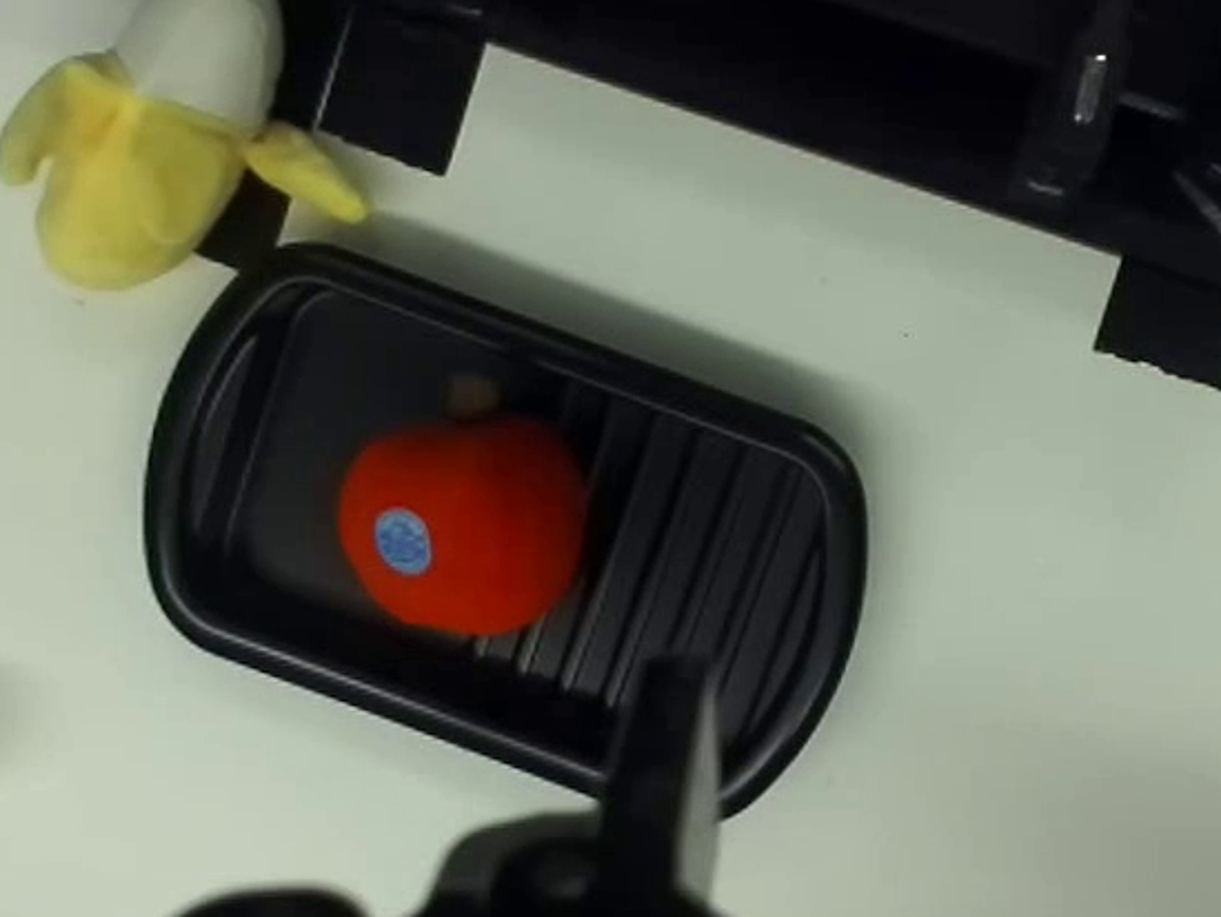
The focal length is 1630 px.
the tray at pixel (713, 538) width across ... 6.0 in.
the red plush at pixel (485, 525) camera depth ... 20.6 in.
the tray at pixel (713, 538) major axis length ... 10.2 in.
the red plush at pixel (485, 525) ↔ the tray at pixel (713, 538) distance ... 3.6 in.
